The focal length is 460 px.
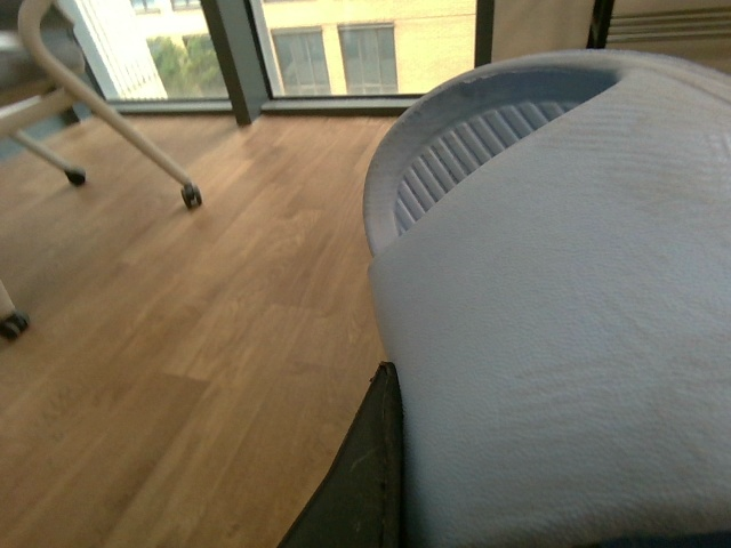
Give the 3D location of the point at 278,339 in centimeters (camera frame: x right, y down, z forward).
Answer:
(-15.3, 10.5, 80.3)

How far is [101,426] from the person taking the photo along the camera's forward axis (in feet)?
2.336

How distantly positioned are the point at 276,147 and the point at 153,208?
42.2 cm

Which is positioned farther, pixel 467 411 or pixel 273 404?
pixel 273 404

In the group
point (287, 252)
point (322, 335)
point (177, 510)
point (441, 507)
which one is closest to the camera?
point (441, 507)

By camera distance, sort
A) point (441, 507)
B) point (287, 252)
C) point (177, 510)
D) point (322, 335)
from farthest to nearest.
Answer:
point (287, 252) → point (322, 335) → point (177, 510) → point (441, 507)

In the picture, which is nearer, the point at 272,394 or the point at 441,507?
the point at 441,507

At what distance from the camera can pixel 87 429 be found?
2.335 ft

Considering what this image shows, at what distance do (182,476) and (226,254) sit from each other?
1.687ft

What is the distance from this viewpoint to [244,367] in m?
0.765

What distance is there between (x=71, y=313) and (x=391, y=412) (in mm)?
1063

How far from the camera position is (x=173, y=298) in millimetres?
928

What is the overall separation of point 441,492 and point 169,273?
1.028 m

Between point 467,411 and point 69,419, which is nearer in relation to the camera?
point 467,411

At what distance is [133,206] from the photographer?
1.270 meters

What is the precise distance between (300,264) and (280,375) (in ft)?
0.936

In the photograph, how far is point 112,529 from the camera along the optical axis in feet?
1.949

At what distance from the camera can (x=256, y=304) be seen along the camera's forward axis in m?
0.881

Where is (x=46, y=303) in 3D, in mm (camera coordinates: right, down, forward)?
(-690, 50, 978)

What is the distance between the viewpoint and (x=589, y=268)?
7.1 cm

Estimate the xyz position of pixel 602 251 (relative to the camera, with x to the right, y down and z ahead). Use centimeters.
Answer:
(3.8, -0.4, 7.2)

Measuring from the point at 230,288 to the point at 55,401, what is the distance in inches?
13.89

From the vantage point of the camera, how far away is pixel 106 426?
0.710 meters
